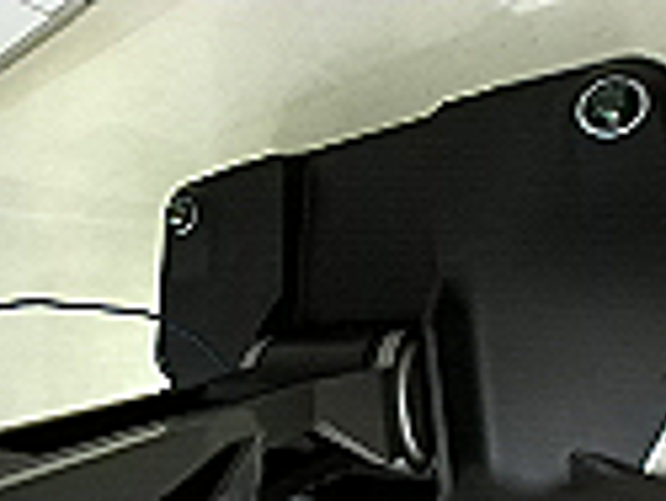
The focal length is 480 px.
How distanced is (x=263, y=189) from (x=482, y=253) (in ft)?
0.988

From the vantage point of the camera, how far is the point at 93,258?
1238mm

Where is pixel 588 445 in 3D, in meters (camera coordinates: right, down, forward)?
(0.219, 0.167, 0.410)

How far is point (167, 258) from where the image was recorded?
2.305ft

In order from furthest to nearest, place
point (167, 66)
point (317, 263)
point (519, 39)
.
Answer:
point (167, 66)
point (519, 39)
point (317, 263)

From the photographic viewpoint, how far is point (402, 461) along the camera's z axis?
40.6 cm

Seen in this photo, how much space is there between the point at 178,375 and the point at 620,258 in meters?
0.560

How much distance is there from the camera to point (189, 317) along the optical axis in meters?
0.671

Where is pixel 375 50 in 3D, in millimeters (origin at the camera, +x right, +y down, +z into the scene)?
(77, -359, 863)

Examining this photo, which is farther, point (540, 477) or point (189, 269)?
point (189, 269)

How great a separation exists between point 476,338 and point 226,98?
0.798m

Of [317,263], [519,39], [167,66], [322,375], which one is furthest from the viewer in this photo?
[167,66]

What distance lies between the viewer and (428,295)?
505 mm

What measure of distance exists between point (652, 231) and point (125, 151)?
1.140m

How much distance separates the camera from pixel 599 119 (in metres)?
0.431

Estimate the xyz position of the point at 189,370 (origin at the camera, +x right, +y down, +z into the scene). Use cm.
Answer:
(-19.8, 16.6, 66.8)

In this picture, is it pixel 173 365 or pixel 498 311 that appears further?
pixel 173 365

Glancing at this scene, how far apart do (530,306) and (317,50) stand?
0.686 meters

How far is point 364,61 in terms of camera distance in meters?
0.879

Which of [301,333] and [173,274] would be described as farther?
[173,274]

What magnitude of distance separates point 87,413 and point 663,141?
0.484m

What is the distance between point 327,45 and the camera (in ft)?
2.991

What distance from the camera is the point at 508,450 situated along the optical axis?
0.438 m
